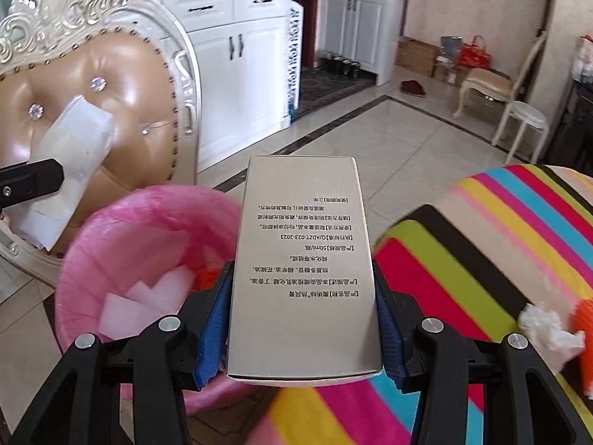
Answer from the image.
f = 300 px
From the image, the width of the cardboard box near <303, 313> is estimated at 0.050 metres.
The range from the camera to the white tissue near <78, 139> is 0.139 metres.
In the real scene, the cardboard box near <303, 313> and the white tissue near <78, 139> are separated by 0.159 metres, point to point.
